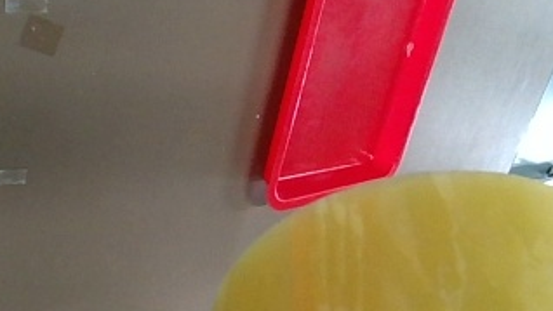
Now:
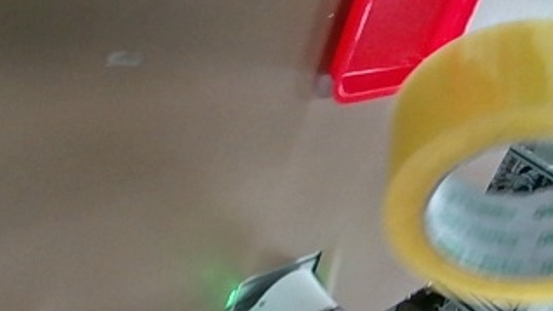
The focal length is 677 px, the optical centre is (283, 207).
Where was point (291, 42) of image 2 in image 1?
[214, 147]
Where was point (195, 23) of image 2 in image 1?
[94, 132]
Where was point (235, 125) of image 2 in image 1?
[158, 242]
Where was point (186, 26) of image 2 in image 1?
[83, 137]
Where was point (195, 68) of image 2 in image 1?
[100, 182]
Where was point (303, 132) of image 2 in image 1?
[241, 243]
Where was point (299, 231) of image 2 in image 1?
out of view
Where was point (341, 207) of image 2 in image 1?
out of view
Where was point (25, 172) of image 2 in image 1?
out of view
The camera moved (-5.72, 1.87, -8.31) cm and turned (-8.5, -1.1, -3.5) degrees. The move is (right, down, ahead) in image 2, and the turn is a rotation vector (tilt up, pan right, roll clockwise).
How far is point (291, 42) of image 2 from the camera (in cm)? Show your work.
Same point in image 1: (214, 147)
Lens distortion: small
With the camera's turn undone = (214, 147) rotated by (8.5, 1.1, 3.5) degrees = (233, 40)
Shift in x = 233 - 291 = -58 px
Pixels from centre = 233 - 283 = -50 px
Depth = (focal length * move right - pixels from centre * move ahead) / shift = (677 * (-5.72) - (-50) * (-8.31)) / (-58) = (-3872.44 - 415.5) / (-58) = -4287.94 / (-58) = 73.9 cm
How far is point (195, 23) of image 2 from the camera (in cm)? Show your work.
Same point in image 1: (94, 132)
Lens distortion: small
With the camera's turn undone = (94, 132) rotated by (8.5, 1.1, 3.5) degrees = (111, 17)
Shift in x = 111 - 195 = -84 px
Pixels from centre = 111 - 283 = -172 px
Depth = (focal length * move right - pixels from centre * move ahead) / shift = (677 * (-5.72) - (-172) * (-8.31)) / (-84) = (-3872.44 - 1429.32) / (-84) = -5301.76 / (-84) = 63.1 cm
